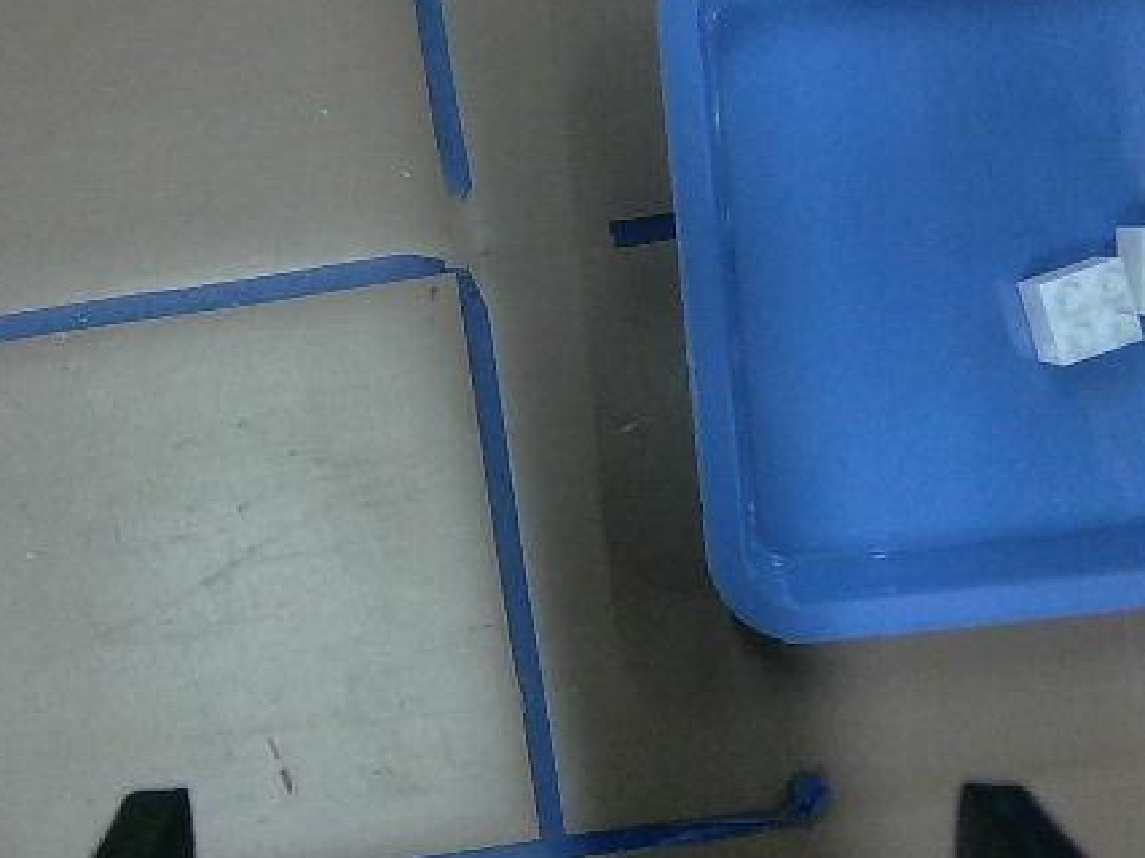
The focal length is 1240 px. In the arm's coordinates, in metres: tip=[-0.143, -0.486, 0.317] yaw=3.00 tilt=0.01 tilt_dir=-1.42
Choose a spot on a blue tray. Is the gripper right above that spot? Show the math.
Blue tray: pixel (934, 87)
Going straight down, the gripper lands at: (520, 422)
Error right in the image ≈ 0.158 m
Error up in the image ≈ 0.128 m
Image right, in the arm's axes = (cos(yaw), sin(yaw)) = (cos(3.00), sin(3.00)) = (-0.990, 0.141)
Image up, in the arm's axes = (-sin(yaw), cos(yaw)) = (-0.141, -0.990)
Move = error right * image right + error up * image up = 0.158 * (-0.990, 0.141) + 0.128 * (-0.141, -0.990) = (-0.174, -0.104) m
Target = tip + move = (-0.143, -0.486) + (-0.174, -0.104) = (-0.317, -0.590) m
Distance to move = sqrt((-0.174)^2 + (-0.104)^2) = 0.203 m
Lined up (within 0.02 m)? 0.203 >= 0.02, so no
